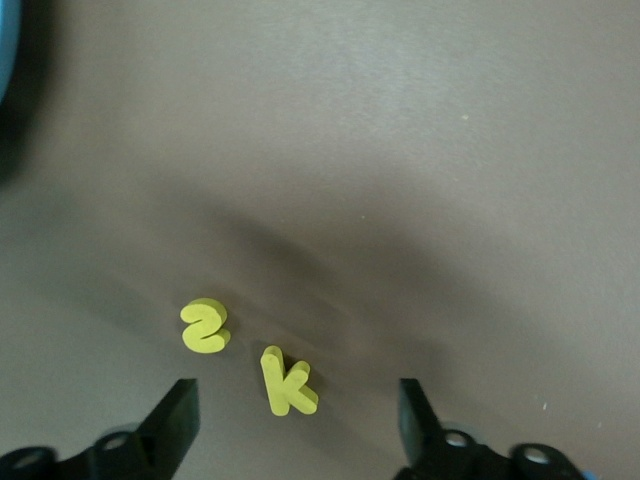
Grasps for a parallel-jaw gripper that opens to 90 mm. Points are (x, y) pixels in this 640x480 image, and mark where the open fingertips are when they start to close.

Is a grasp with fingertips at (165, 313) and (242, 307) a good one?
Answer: Yes

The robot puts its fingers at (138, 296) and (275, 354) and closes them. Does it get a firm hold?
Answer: No

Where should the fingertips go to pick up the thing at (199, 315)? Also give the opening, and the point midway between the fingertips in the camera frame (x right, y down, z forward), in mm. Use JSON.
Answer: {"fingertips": [[164, 323], [252, 324]], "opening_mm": 43, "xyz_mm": [-54, 37, 181]}

